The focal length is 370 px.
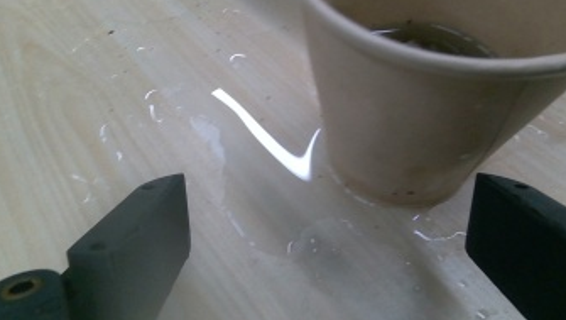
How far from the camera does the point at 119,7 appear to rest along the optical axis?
20.2 centimetres

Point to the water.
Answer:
(276,146)

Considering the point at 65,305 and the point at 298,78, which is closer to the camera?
the point at 65,305

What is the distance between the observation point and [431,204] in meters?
0.127

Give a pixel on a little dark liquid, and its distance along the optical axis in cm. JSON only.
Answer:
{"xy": [435, 38], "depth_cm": 12.4}

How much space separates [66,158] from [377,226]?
5.09 inches

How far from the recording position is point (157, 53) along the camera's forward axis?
0.181 m

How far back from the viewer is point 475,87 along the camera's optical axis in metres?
0.060

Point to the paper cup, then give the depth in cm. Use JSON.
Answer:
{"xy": [435, 95], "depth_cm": 6.5}

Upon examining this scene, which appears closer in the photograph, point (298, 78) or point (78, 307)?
point (78, 307)

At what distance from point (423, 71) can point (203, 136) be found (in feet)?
0.358

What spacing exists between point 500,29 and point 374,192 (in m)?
0.063

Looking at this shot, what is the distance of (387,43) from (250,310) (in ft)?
0.305

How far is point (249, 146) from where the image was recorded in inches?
5.86

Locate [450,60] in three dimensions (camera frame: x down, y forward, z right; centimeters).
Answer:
(-1.5, 5.6, 2.6)

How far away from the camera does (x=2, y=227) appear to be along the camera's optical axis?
0.472ft

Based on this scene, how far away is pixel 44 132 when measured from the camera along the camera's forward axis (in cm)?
16.5

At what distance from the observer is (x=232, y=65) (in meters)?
0.172

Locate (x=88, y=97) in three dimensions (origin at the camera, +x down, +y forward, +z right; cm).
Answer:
(-2.9, 17.2, -8.9)

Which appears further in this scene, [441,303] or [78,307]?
[441,303]
